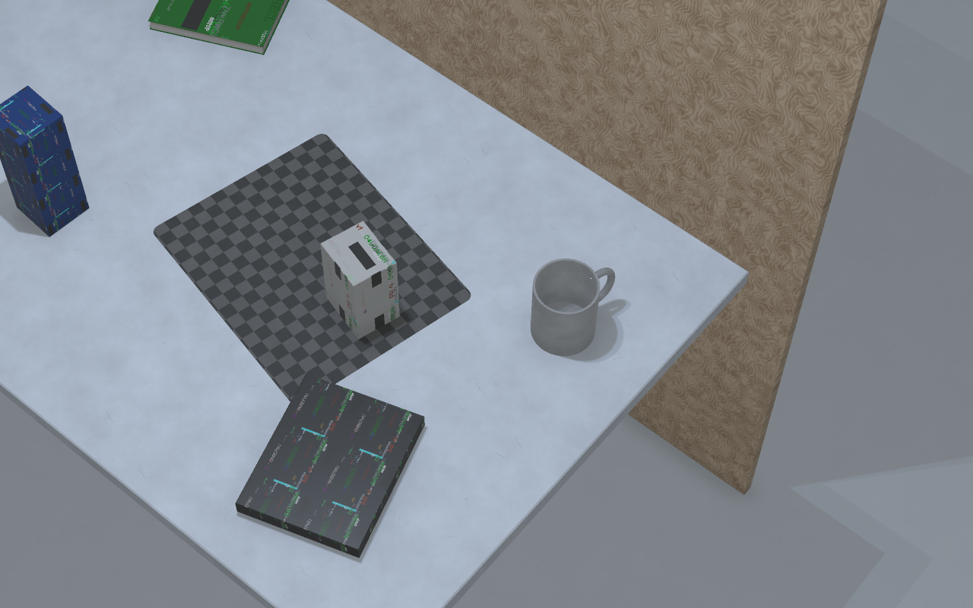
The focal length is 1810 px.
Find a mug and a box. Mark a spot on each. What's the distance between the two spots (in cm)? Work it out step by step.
Mug: pixel (567, 296), depth ≈ 233.1 cm
Box: pixel (360, 279), depth ≈ 221.6 cm
Offset in the image plane ≈ 25.9 cm
Depth offset = 233.1 − 221.6 = 11.5 cm
Distance = √(offset in the image plane² + depth offset²) = √(25.9² + 11.5²) = 28.3 cm
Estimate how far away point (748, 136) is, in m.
2.472
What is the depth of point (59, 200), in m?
2.363
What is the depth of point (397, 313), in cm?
232.2
